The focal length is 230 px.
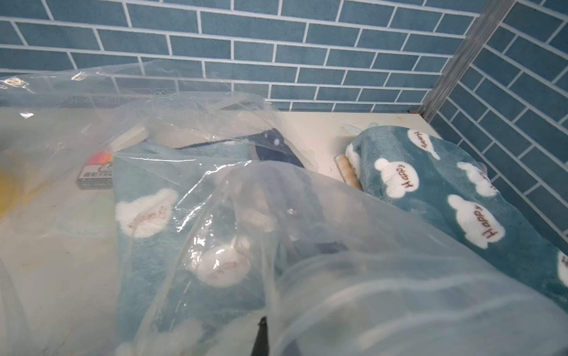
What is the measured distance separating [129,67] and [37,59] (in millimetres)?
140

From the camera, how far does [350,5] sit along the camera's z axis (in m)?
0.477

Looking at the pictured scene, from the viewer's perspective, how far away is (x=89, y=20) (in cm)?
38.4

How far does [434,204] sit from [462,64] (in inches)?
17.81

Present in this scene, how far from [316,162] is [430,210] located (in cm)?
21.1

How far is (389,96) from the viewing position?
2.121ft

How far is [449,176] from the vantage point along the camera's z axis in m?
0.375

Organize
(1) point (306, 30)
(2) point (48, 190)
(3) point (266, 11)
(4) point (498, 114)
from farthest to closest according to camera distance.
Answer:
1. (4) point (498, 114)
2. (1) point (306, 30)
3. (3) point (266, 11)
4. (2) point (48, 190)

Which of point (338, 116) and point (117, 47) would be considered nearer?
point (117, 47)

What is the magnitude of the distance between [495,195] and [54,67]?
2.534ft

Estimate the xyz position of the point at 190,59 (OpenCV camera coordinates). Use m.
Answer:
(-0.192, -0.223, 0.469)

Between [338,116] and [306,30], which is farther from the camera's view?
[338,116]

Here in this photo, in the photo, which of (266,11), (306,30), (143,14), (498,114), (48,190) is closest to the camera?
(48,190)

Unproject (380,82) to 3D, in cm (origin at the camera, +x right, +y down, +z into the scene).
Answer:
(24.7, -22.7, 61.0)

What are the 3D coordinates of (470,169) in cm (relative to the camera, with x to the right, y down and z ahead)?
(30.7, -1.2, 38.9)

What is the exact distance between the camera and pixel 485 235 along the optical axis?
309 mm

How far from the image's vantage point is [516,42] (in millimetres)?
510

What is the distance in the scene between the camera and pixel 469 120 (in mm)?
600

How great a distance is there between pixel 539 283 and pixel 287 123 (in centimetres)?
46.0

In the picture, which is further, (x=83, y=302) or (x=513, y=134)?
(x=513, y=134)

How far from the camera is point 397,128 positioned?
418 millimetres

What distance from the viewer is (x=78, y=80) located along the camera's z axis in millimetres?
436

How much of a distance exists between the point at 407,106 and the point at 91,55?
2.485 ft
